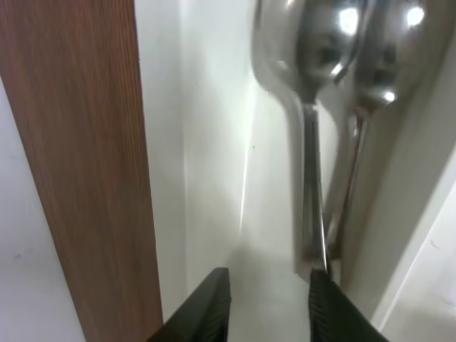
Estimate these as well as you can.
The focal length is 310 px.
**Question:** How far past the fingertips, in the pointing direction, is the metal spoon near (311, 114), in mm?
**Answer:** around 75 millimeters

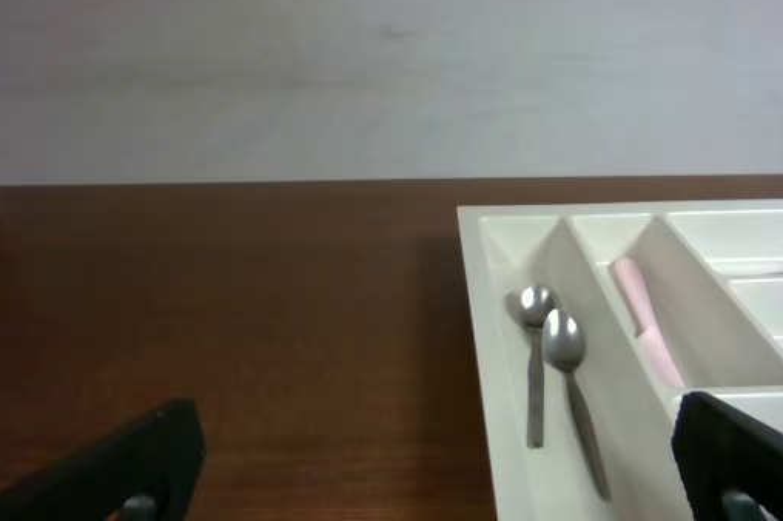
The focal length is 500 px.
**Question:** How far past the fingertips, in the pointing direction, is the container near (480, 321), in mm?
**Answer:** around 188 millimeters

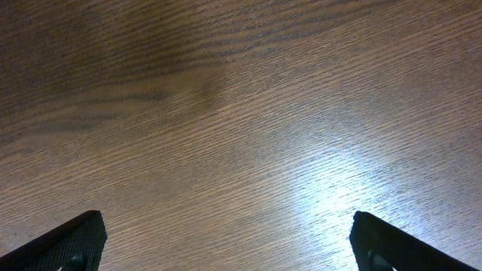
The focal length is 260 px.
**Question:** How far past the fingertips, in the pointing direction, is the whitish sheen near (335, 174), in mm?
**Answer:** around 80 millimeters

